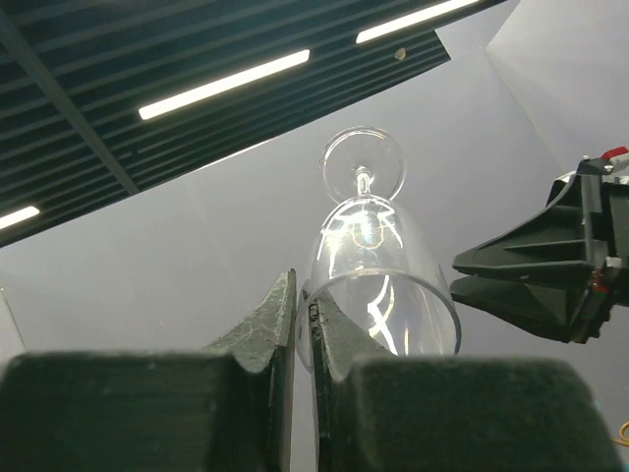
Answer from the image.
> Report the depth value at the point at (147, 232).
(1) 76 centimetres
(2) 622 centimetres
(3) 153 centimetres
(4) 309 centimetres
1
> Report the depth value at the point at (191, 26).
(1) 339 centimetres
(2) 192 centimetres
2
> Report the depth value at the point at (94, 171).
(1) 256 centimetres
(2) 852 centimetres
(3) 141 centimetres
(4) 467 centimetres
1
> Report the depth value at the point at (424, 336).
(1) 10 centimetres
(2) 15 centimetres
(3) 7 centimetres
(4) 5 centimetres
2
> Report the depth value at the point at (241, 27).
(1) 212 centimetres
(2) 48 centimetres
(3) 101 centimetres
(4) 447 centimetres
1
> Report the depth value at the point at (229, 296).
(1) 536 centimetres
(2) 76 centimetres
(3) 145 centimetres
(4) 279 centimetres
2
